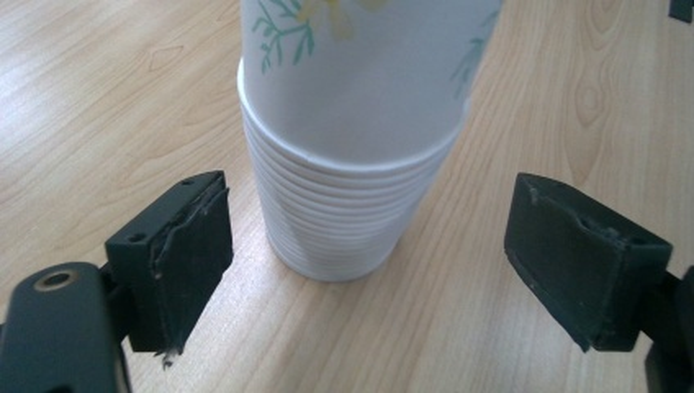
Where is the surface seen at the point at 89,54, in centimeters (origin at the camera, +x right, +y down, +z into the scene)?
(-17.3, -9.5, 23.6)

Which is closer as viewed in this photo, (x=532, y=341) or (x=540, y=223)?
(x=540, y=223)

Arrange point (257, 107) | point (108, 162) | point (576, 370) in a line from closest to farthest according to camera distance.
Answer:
point (257, 107) < point (576, 370) < point (108, 162)

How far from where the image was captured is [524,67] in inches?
10.98

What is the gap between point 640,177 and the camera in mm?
233

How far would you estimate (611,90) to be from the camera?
10.84 inches

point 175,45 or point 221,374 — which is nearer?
point 221,374

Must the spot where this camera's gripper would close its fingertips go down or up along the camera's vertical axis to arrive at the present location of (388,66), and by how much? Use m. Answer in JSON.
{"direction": "up", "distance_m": 0.034}

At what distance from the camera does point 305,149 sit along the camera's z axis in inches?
3.65

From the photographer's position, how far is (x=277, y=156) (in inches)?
3.92

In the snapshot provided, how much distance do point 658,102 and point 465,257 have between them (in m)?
0.224

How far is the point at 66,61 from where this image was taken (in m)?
0.231

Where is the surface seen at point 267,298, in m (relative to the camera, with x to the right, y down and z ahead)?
(-0.038, 0.049, 0.170)

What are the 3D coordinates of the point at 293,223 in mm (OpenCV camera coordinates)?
(-20, 10, 130)

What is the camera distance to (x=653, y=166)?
0.786ft

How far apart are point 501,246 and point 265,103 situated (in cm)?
15.9

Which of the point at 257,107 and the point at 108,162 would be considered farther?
the point at 108,162

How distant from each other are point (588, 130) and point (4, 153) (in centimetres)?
36.4

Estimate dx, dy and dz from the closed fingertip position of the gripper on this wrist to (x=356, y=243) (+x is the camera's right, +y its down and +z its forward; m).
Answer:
(-0.006, 0.010, 0.023)

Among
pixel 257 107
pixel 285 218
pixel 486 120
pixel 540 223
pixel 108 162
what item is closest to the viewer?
pixel 540 223

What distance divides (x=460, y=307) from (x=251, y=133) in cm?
13.4

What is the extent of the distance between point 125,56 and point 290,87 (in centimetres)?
22.1

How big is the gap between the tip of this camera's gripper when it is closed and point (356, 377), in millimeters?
85

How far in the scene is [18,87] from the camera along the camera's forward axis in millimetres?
217

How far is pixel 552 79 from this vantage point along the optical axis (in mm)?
275

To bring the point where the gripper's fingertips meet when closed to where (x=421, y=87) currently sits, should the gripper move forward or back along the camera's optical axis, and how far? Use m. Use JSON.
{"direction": "back", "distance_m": 0.036}

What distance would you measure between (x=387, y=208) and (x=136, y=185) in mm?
149
